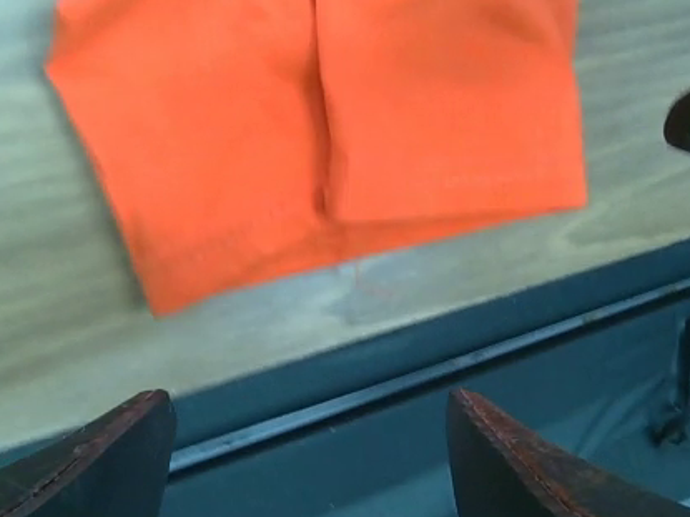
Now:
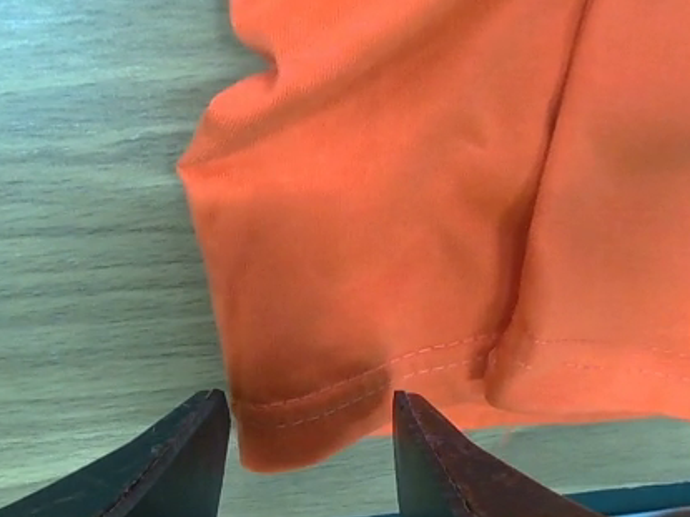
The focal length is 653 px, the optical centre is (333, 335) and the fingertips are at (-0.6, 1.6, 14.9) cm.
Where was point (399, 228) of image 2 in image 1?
[226, 97]
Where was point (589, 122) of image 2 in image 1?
out of view
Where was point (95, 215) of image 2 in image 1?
out of view
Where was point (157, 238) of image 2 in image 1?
[42, 134]
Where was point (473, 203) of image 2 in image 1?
[276, 70]
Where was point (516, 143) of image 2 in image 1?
[292, 16]
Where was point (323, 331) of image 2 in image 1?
[193, 193]
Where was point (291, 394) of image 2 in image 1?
[179, 247]
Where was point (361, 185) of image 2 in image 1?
[190, 67]
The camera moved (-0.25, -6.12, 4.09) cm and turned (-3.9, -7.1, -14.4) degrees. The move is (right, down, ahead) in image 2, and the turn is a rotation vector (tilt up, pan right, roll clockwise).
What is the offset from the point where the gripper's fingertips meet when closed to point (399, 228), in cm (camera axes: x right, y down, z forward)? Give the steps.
Same point in image 1: (226, 97)
Lens distortion: small
Without the rotation = (226, 97) rotated by (3.9, 7.1, 14.4) degrees = (374, 38)
Shift in y = 38 − 228 = -190 px
Pixels from centre = 38 − 335 = -297 px
Depth = (focal length × move down − pixels from centre × move ahead) ÷ shift = (653 × (-6.12) − (-297) × 4.09) ÷ (-190) = (-3996.36 − (-1214.73)) ÷ (-190) = -2781.63 ÷ (-190) = 14.6 cm
Right of the camera = (x − centre x) × depth ÷ focal length = (399 − 333) × 14.6 ÷ 653 = 1.5 cm
Down from the camera = (y − centre y) × depth ÷ focal length = (228 − 335) × 14.6 ÷ 653 = -2.4 cm
From the fingertips = (right, down, depth) − fingertips = (1.5, -2.4, 14.6) − (-0.6, 1.6, 14.9) = (2.1, -4.0, -0.3) cm
Between the fingers? no
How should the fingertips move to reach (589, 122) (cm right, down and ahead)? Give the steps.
Same point in image 1: out of view, so can't triangulate
Depth by eye ≈ 13.4 cm
Right of the camera = (x − centre x) × depth ÷ focal length = (589 − 333) × 13.4 ÷ 653 = 5.3 cm
Down from the camera = (y − centre y) × depth ÷ focal length = (122 − 335) × 13.4 ÷ 653 = -4.4 cm
From the fingertips = (right, down, depth) − fingertips = (5.3, -4.4, 13.4) − (-0.6, 1.6, 14.9) = (5.9, -6.0, -1.5) cm
Between the fingers? no
